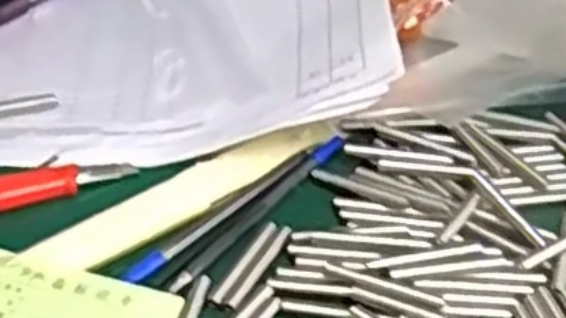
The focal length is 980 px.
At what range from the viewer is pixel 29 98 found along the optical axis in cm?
58.1

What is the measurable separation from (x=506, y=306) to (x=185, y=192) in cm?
17.7

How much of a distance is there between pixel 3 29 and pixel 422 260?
0.324m

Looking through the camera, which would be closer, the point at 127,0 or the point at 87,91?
the point at 87,91

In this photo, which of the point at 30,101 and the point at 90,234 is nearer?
the point at 90,234

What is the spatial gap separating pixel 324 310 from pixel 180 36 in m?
0.242

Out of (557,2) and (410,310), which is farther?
(557,2)

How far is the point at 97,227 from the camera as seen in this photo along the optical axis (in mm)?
502

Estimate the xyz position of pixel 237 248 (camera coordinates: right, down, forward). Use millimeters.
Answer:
(-22, 44, 488)

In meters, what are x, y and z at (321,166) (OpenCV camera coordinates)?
(0.021, 0.004, 0.536)

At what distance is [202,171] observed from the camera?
1.740 feet

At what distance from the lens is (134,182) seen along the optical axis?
527mm

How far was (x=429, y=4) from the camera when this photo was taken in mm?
598

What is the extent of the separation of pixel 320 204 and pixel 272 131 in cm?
5.2

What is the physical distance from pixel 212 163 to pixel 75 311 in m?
0.118

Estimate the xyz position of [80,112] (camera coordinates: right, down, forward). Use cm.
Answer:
(-11.5, -2.7, 57.5)

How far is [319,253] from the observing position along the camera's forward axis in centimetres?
48.2

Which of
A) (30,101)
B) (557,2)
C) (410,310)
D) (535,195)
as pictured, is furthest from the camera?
(557,2)

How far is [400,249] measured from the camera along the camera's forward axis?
1.577 feet

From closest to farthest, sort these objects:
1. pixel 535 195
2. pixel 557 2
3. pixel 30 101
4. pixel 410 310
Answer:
1. pixel 410 310
2. pixel 535 195
3. pixel 30 101
4. pixel 557 2

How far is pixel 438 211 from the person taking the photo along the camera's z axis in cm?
50.3

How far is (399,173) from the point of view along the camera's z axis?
0.527 metres

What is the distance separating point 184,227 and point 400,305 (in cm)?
11.9
